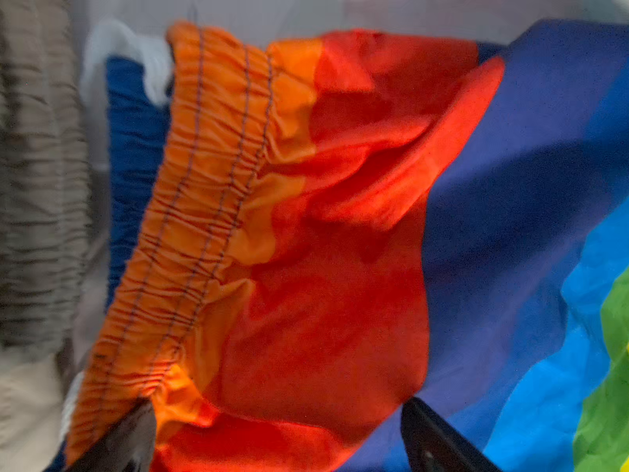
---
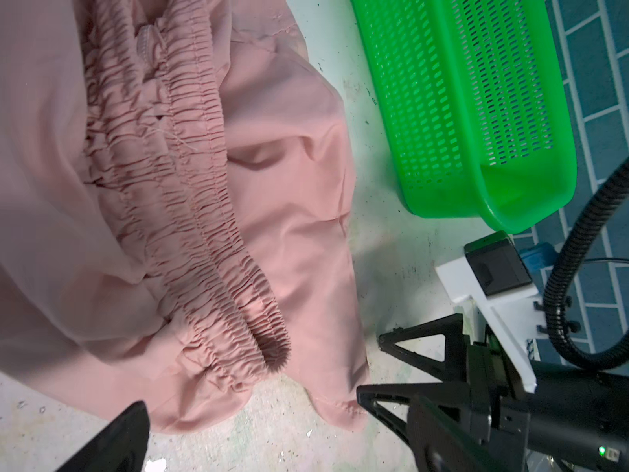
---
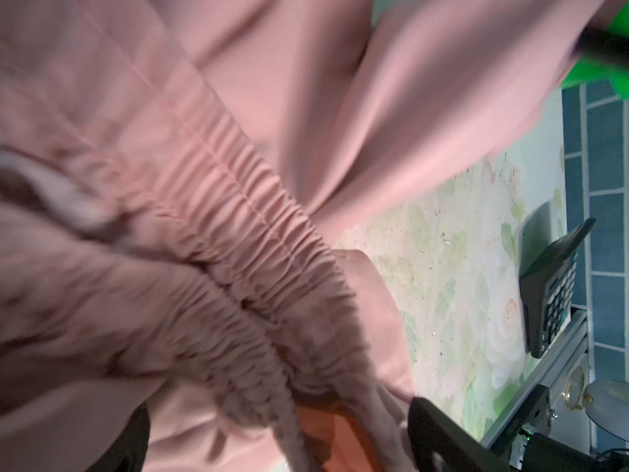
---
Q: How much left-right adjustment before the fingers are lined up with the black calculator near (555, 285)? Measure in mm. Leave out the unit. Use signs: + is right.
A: 344
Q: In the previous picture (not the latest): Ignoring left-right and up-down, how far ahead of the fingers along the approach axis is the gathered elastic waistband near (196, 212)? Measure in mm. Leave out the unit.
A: 93
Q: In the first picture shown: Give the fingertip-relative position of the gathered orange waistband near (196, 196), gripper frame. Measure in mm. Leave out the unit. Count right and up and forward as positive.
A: (-26, 65, 24)
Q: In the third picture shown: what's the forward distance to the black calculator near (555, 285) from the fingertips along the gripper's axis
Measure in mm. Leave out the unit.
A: 208
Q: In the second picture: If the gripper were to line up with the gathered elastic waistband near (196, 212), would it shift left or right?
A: left
